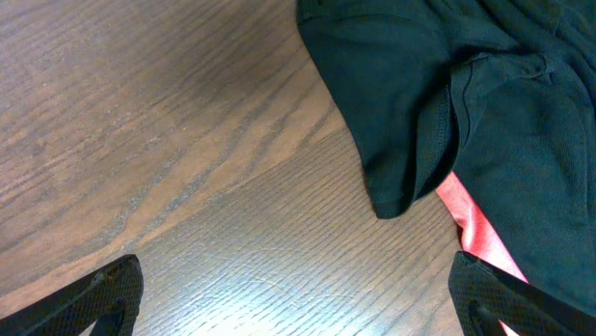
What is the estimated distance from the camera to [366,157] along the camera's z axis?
0.251m

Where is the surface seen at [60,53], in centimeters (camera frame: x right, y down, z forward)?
(-18.2, -8.7, 23.3)

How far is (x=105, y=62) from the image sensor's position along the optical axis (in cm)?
23.6

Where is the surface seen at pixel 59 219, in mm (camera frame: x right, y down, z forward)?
(-175, 38, 225)

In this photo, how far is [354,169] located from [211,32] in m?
0.158

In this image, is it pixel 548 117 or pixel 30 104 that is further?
pixel 548 117

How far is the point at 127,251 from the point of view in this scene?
229mm

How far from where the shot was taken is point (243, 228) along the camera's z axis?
9.42 inches

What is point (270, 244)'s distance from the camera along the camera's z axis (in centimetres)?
24.1

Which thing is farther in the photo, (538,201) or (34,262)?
(538,201)

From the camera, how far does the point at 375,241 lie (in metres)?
0.250

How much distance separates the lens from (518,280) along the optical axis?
0.074 meters

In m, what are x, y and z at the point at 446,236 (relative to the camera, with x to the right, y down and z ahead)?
(0.121, 0.056, 0.257)

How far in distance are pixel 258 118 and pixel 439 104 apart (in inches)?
5.40

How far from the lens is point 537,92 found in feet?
0.877

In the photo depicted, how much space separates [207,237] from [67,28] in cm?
19.4

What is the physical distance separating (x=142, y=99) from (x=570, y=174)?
1.159ft

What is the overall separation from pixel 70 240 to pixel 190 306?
0.100m

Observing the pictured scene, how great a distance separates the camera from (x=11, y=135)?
0.739 feet

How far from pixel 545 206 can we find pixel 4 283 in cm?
41.8
